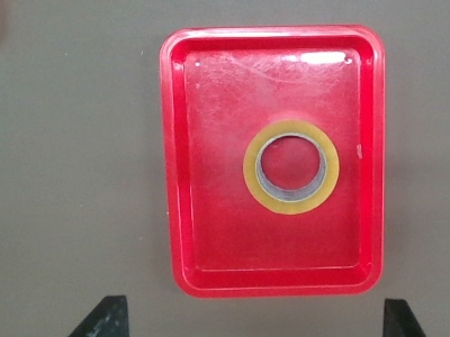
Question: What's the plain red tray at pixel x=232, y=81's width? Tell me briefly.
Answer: 26.6 centimetres, roughly.

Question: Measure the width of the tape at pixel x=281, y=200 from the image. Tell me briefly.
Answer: 11.2 centimetres, roughly.

